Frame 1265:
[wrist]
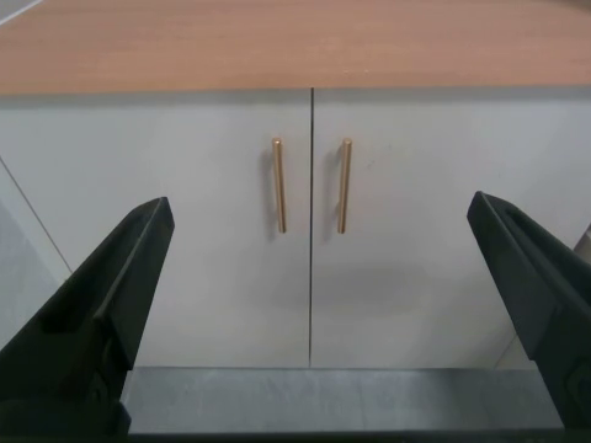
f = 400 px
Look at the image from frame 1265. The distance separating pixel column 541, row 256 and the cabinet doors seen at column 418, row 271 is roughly 50.8 centimeters.
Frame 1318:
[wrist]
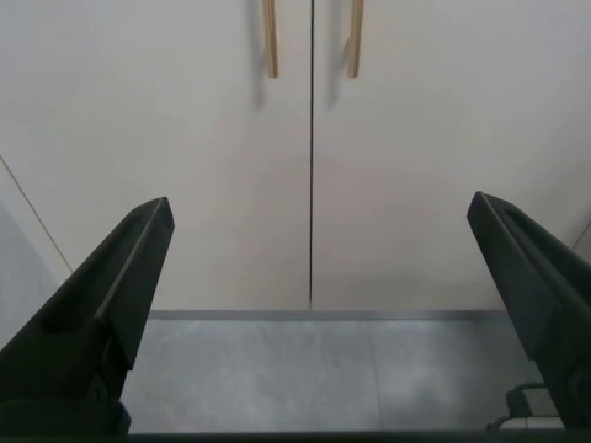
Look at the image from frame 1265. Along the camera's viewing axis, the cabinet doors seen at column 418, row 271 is 58.5 centimeters out.
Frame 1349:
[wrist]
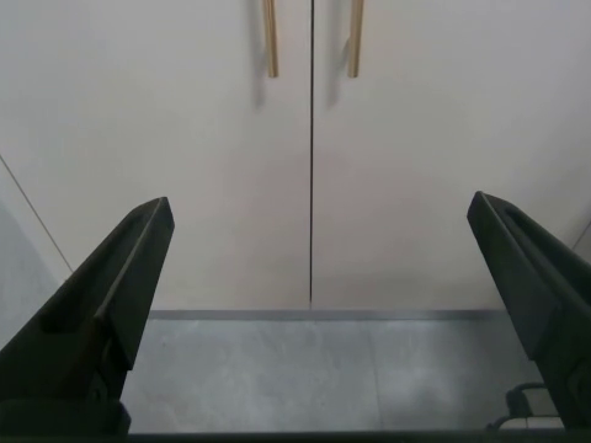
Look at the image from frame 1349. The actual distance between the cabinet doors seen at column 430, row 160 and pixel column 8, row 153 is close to 46.7 centimeters.
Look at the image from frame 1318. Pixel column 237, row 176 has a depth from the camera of 46.6 centimeters.
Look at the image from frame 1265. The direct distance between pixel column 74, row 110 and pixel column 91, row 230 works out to 17.9 centimeters.
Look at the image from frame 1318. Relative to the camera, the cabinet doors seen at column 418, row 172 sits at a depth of 46.6 centimeters.
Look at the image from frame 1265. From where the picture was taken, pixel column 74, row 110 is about 38.3 centimeters away.
